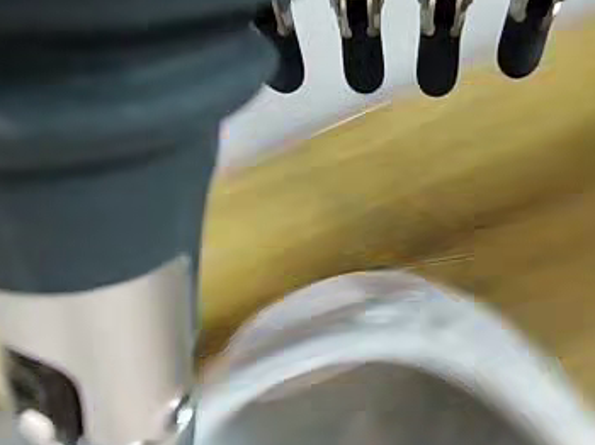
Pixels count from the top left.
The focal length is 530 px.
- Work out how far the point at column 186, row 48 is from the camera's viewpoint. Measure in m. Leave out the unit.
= 0.053
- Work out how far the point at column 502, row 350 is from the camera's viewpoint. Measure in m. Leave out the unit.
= 0.159
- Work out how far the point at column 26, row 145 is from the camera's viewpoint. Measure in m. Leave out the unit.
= 0.050
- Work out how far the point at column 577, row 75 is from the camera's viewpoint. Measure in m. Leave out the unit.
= 0.203
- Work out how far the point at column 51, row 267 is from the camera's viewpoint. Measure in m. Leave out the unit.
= 0.058
